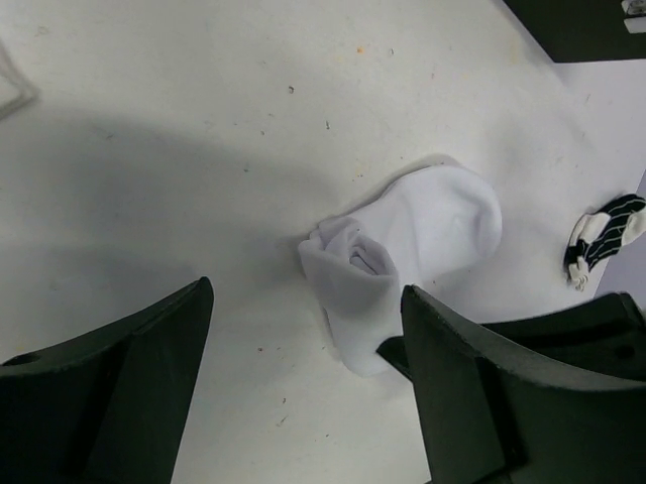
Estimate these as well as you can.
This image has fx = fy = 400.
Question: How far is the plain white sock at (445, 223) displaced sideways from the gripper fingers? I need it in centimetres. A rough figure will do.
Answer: right 9 centimetres

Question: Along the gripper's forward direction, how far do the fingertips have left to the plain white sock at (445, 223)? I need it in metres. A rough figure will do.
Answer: about 0.10 metres

